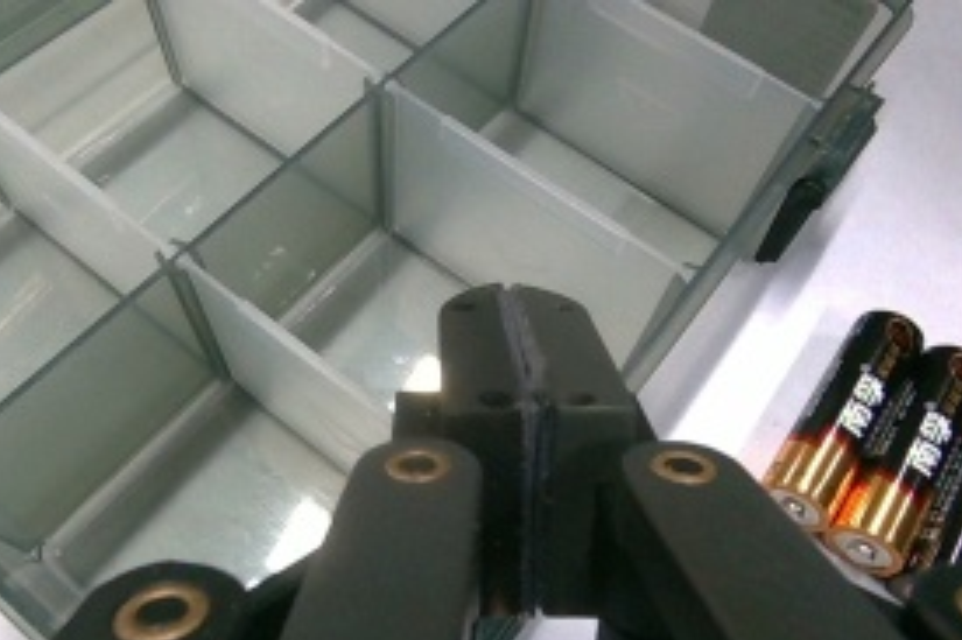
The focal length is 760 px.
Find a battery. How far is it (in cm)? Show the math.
Location: (809, 477)
Endpoints: (814, 398), (874, 433)
Size in pixels = √((874 − 814)² + (433 − 398)²) = 69 px
Physical size ≈ 1.2 cm
Depth = focal length × physical size ÷ size in pixels = 760 × 1.2 ÷ 69 = 13.2 cm
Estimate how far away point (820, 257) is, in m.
0.18
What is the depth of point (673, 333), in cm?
12.0
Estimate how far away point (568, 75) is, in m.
0.17
